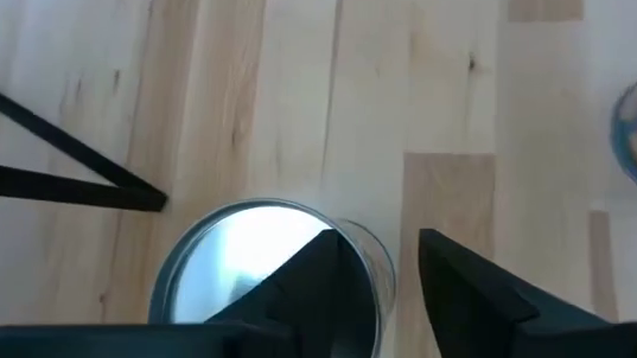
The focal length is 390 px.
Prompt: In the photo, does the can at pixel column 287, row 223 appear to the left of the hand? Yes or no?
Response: Yes.

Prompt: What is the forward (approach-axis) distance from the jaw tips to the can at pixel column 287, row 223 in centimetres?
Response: 0.9

